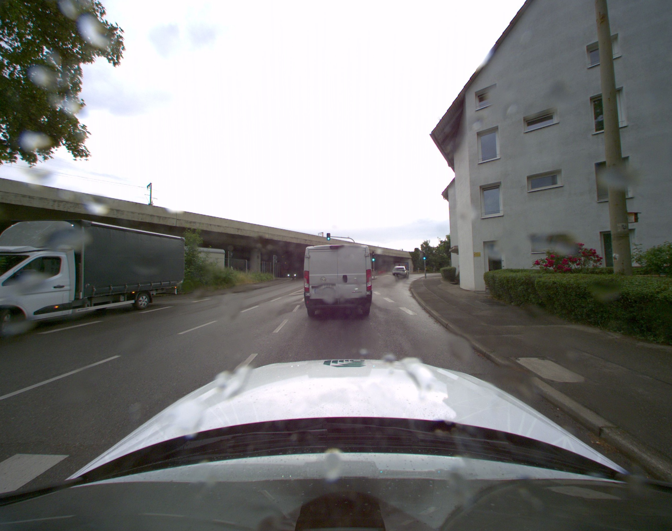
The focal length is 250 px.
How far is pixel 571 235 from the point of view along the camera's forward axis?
1031 cm

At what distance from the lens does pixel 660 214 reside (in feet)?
29.3

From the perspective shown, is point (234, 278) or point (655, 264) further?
point (234, 278)

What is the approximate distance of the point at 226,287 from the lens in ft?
64.6

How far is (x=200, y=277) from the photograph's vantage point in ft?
60.0

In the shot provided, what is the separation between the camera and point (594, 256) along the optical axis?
6.99 m

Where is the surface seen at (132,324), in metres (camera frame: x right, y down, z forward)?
(-6.11, 1.75, 7.39)

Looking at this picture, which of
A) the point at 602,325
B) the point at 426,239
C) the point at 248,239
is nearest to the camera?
the point at 602,325

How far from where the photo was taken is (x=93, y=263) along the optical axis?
838 cm

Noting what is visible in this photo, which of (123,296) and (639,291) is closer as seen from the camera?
(639,291)

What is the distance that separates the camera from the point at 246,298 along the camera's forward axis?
43.7ft

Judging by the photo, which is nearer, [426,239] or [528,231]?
[528,231]

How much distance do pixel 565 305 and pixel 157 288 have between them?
15.1m

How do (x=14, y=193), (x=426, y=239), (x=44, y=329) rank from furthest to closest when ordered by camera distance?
(x=426, y=239), (x=14, y=193), (x=44, y=329)

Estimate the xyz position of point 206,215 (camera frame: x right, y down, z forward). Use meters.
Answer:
(-15.46, -5.50, 28.95)

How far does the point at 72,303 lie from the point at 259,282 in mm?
18470

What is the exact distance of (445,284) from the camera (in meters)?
17.8

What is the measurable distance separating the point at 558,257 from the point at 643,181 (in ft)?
18.5

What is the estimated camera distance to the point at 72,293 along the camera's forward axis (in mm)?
7815

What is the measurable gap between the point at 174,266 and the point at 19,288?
5.65m

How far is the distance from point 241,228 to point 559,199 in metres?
30.8

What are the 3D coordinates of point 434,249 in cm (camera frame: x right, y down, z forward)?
(2900, -441, 7789)

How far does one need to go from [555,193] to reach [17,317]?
18.7 meters
